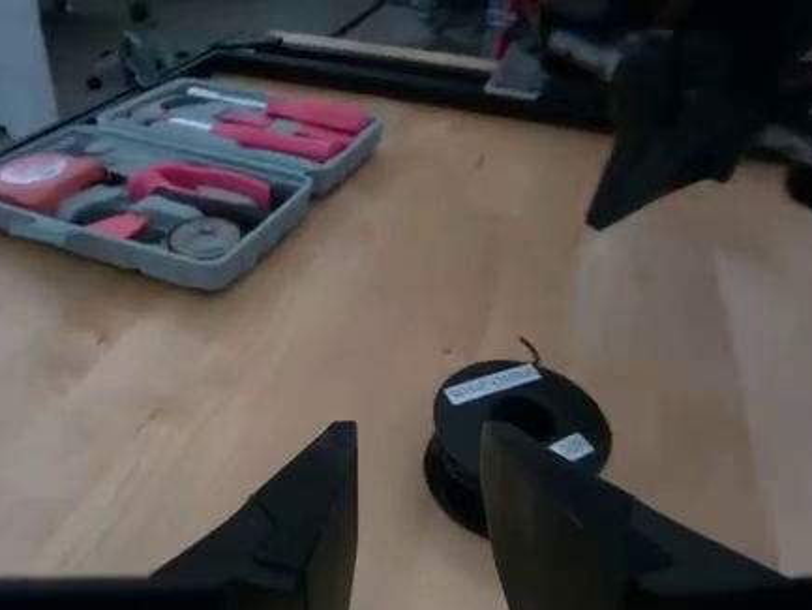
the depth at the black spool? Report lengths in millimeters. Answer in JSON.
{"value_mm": 240}

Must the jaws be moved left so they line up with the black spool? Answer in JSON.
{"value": false}

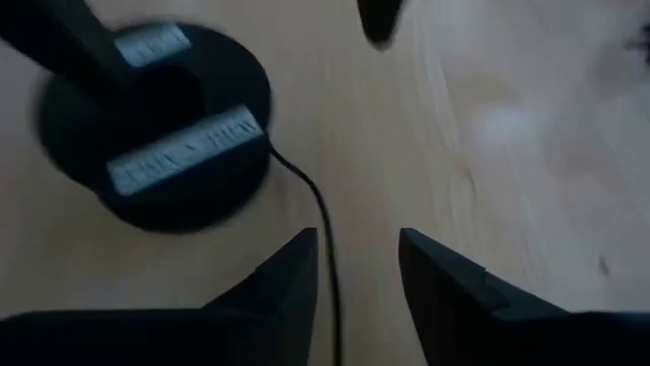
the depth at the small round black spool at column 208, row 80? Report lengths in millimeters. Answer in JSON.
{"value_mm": 108}

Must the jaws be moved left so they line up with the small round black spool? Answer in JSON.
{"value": true}

